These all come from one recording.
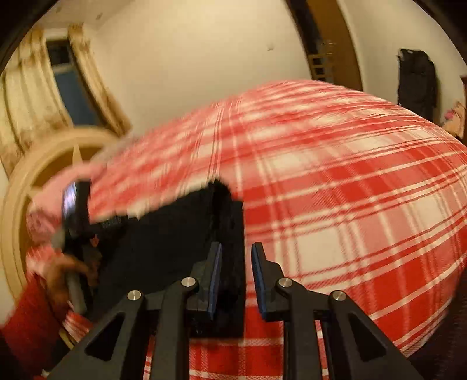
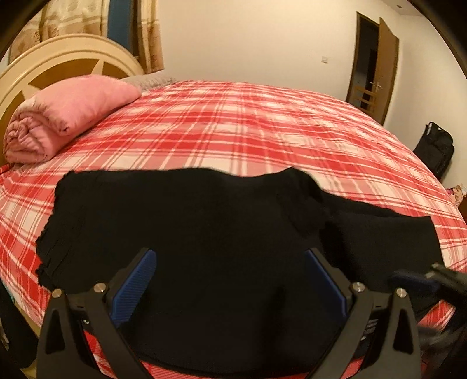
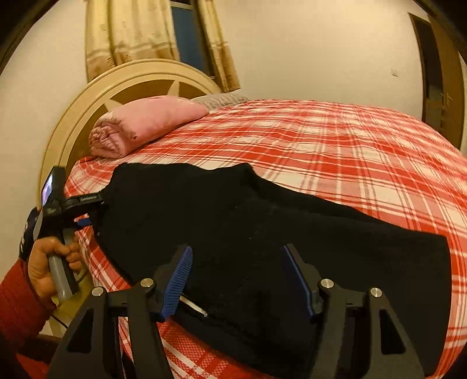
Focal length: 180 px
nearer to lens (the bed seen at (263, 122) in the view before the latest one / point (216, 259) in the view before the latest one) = Point (216, 259) in the view before the latest one
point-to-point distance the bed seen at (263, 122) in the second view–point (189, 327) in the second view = 480 mm
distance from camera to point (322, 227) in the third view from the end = 182 mm
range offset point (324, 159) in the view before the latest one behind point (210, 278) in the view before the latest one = 192 mm
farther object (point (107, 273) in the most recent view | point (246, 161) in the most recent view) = Point (246, 161) in the most recent view
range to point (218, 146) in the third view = 470 mm
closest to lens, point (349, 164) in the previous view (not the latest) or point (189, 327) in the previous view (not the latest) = Point (189, 327) in the previous view (not the latest)
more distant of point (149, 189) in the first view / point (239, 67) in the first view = Point (239, 67) in the first view
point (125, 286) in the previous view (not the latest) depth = 67 mm
